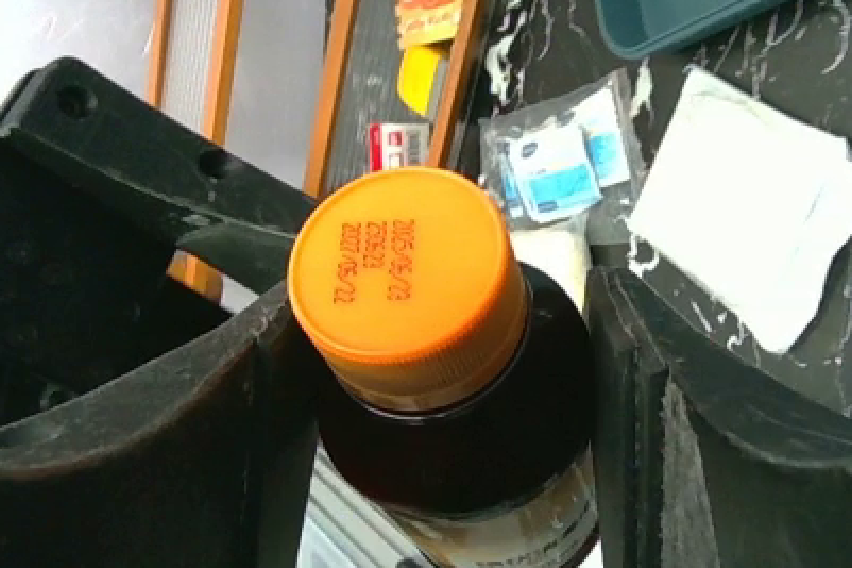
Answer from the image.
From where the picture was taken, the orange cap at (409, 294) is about 0.103 metres away.
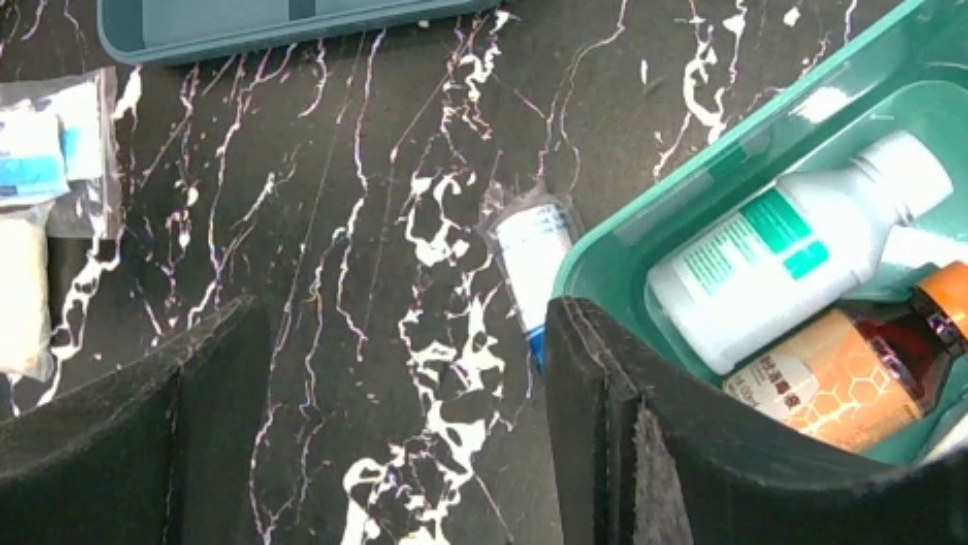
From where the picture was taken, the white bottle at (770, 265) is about 0.268 metres away.
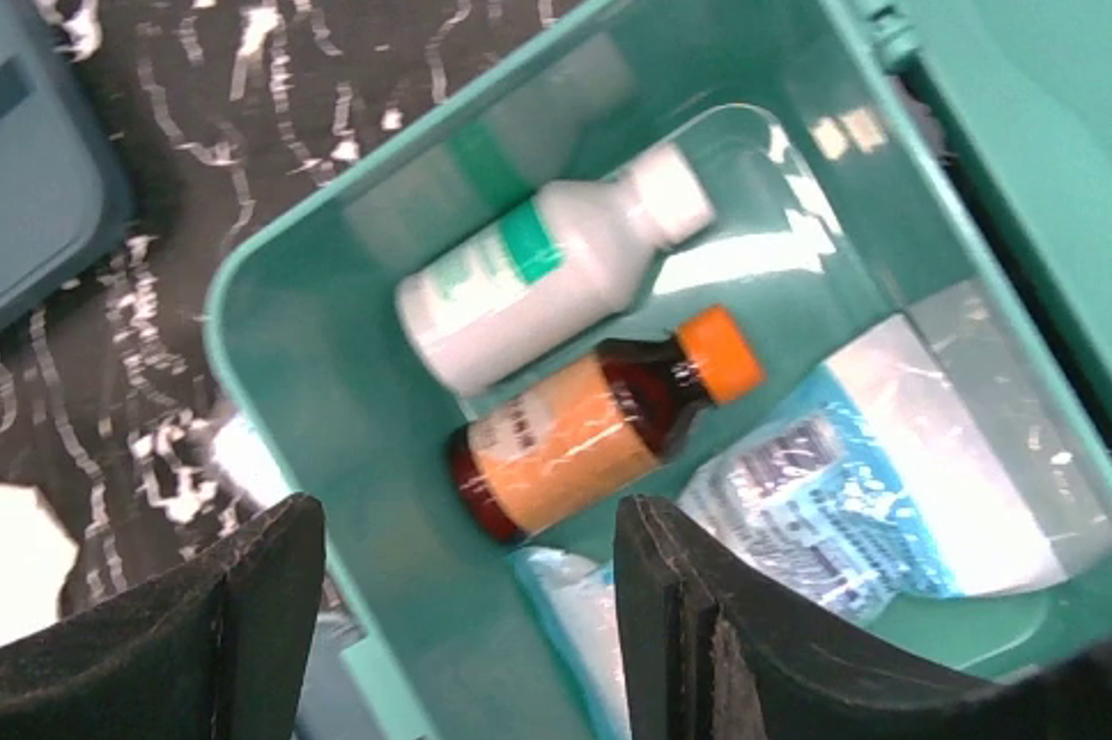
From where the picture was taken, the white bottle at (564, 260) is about 0.269 metres away.
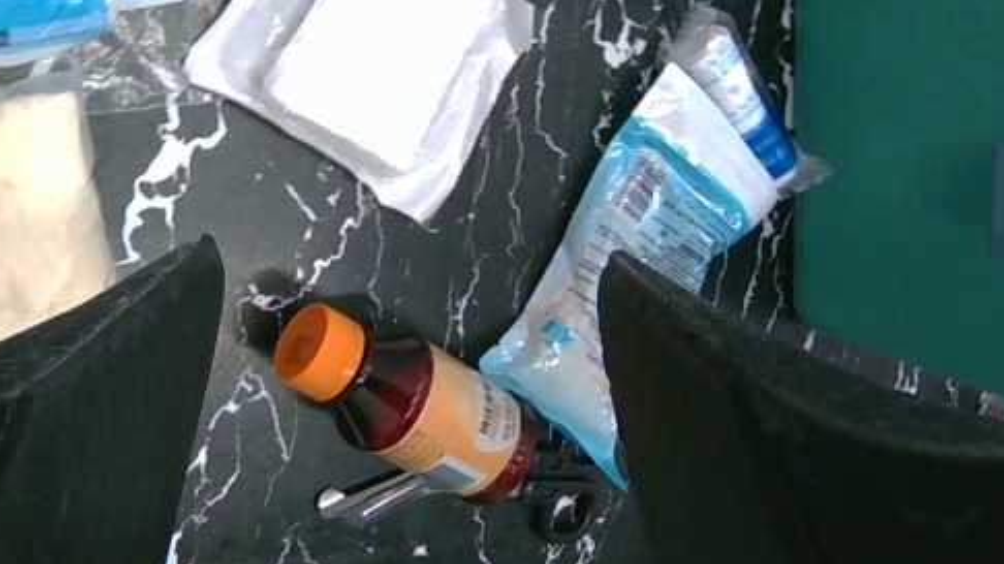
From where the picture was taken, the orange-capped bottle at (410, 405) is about 0.267 metres away.
